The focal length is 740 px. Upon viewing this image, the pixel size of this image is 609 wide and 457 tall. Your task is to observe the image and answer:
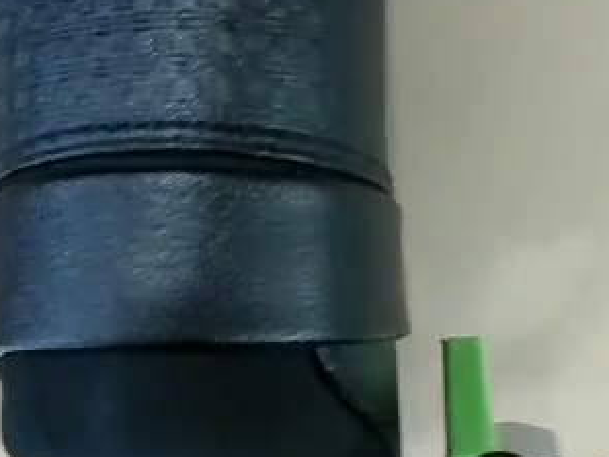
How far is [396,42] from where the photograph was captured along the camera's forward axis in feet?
0.538

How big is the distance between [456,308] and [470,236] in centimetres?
2.5

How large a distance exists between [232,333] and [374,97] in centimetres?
3.9

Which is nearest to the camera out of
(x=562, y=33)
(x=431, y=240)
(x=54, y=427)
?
(x=54, y=427)

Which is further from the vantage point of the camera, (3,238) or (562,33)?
(562,33)

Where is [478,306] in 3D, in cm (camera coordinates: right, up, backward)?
(4.9, -2.2, -20.6)

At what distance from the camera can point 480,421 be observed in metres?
0.128

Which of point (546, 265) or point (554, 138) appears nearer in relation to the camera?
point (554, 138)

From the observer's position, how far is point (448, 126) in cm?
17.5

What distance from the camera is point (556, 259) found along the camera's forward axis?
19.6 centimetres

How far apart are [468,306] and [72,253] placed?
136mm

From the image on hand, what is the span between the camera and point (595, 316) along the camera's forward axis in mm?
208

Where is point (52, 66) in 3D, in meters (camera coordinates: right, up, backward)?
(-0.035, 0.022, -0.098)

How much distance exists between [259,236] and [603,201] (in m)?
0.124

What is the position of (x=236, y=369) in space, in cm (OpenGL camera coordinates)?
(-0.9, -1.8, -9.4)

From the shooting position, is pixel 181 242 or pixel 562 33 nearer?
pixel 181 242

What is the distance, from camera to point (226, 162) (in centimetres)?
9.5

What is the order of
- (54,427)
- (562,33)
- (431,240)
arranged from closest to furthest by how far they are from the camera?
(54,427)
(562,33)
(431,240)

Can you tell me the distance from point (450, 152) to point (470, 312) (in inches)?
2.06

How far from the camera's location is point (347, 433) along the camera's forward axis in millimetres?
97

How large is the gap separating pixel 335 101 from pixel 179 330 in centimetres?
3.7

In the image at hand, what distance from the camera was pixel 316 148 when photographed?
9.9cm

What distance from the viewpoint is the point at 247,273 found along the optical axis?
95 mm
